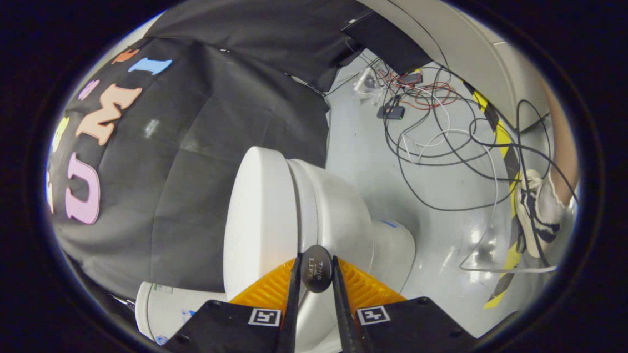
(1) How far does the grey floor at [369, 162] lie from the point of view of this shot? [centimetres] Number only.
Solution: 58.8
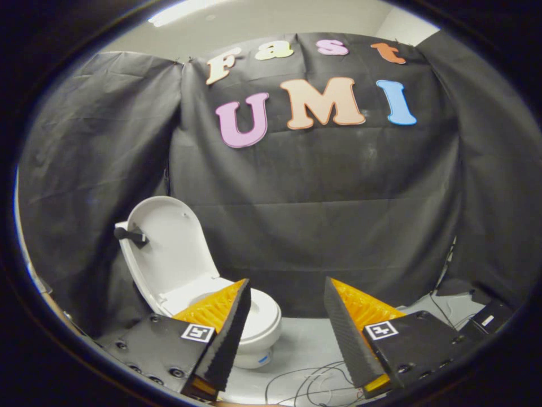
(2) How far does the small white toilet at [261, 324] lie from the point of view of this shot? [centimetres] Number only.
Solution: 38.0
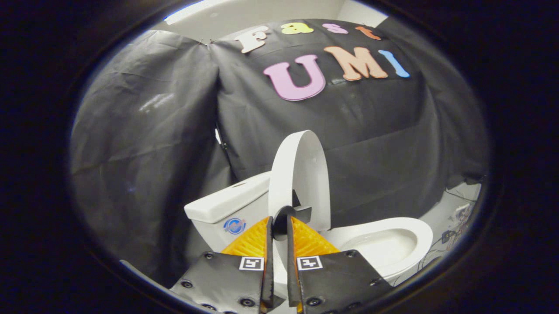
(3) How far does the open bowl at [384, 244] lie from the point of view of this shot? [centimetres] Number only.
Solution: 26.5
